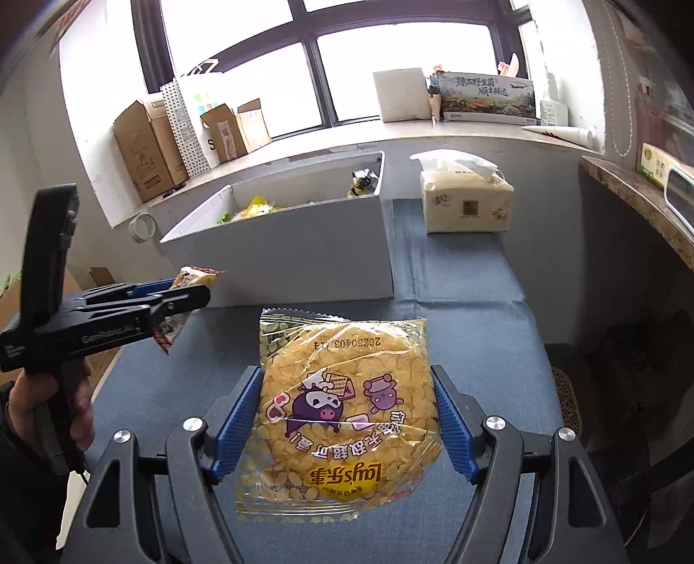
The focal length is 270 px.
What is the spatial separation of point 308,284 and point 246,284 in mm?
81

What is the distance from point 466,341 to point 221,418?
0.216m

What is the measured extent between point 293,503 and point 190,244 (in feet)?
0.978

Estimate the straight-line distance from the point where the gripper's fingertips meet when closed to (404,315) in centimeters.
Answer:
15.4

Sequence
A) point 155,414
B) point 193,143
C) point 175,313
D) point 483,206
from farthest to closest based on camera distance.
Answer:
point 193,143, point 483,206, point 155,414, point 175,313

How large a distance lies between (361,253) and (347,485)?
0.699 ft

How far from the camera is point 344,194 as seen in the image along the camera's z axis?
0.414 meters

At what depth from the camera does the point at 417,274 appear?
0.312 meters

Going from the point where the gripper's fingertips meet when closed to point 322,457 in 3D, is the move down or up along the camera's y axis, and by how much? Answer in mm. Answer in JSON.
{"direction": "down", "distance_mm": 21}

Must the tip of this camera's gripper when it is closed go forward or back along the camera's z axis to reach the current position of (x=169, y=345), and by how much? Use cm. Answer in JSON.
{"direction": "forward", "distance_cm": 4.8}

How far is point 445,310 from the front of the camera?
26.0cm

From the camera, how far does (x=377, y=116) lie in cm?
82.7

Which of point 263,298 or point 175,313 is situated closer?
point 175,313

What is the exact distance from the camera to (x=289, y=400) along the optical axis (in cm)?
9.9

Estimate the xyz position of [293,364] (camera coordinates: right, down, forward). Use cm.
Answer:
(-2.0, 2.7, 10.9)

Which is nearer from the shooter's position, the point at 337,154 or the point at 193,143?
the point at 337,154

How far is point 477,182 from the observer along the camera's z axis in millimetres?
309

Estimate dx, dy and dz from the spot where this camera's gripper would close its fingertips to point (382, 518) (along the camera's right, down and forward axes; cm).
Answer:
(2.6, 11.0, 0.4)

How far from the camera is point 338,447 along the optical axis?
0.087m

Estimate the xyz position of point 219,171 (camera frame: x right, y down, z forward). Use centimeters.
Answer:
(-33.3, -35.2, 61.4)

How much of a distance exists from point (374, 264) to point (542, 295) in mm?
573

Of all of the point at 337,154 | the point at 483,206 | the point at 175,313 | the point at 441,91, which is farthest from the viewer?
the point at 441,91

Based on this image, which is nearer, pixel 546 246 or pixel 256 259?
pixel 256 259

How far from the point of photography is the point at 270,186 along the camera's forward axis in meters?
0.423

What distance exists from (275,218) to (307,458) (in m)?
0.216

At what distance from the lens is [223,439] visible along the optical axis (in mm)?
70

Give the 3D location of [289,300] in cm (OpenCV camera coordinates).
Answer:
(-6.4, 0.1, 31.9)
